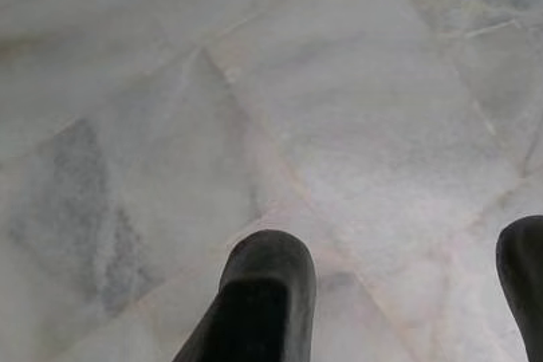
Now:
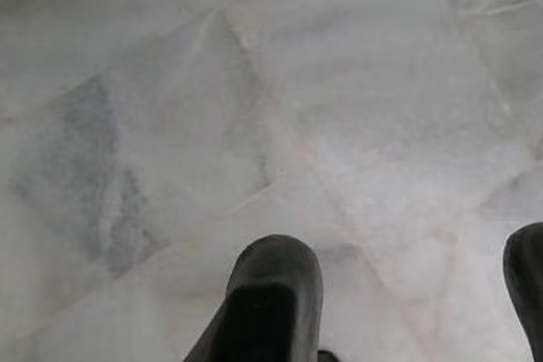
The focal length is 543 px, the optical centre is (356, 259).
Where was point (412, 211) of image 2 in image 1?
[403, 234]
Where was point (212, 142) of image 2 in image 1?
[202, 177]
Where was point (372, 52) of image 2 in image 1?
[355, 81]
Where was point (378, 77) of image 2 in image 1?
[363, 104]
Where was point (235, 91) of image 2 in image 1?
[222, 126]
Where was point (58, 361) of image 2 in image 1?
out of view
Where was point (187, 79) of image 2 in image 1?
[174, 117]
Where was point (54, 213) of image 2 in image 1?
[48, 257]
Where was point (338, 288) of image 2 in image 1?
[335, 315]
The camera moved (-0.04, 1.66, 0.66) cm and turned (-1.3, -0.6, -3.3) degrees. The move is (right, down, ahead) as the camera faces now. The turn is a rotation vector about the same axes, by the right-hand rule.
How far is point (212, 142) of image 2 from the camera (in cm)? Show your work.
In image 1: (202, 177)
Lens distortion: small
With the camera's turn undone = (202, 177) rotated by (1.3, 0.6, 3.3) degrees = (213, 156)
Disparity in y = 156 − 142 = 14 px
Pixels from centre = 156 − 259 = -103 px
Depth = (focal length × move down − pixels from centre × move ahead) ÷ disparity = (543 × 1.66 − (-103) × 0.66) ÷ 14 = (901.38 − (-67.98)) ÷ 14 = 969.36 ÷ 14 = 69.2 cm
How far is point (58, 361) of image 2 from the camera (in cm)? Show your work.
In image 1: out of view, so can't triangulate
Estimated depth ≈ 65.8 cm
